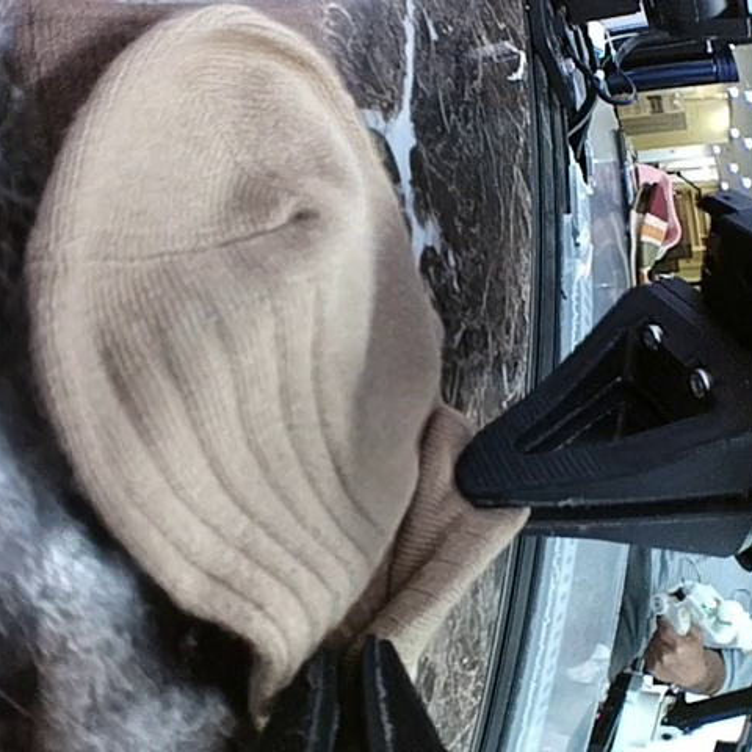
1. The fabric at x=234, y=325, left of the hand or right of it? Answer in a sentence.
The lateral correction needed for the fabric at x=234, y=325 is to the left.
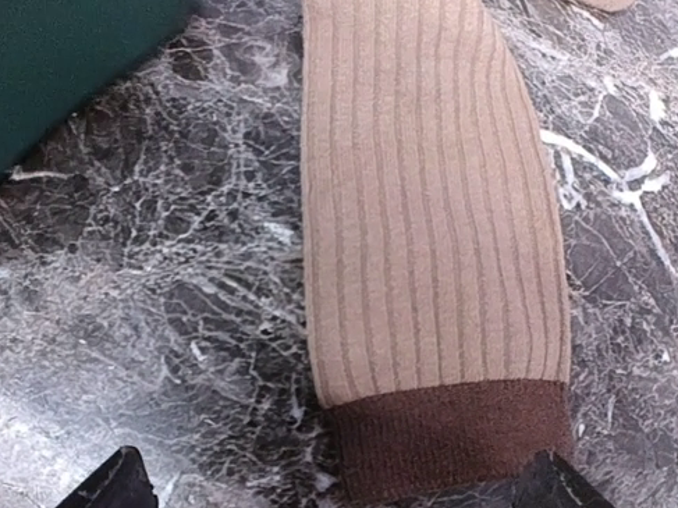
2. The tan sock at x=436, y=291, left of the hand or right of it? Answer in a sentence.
The lateral correction needed for the tan sock at x=436, y=291 is to the right.
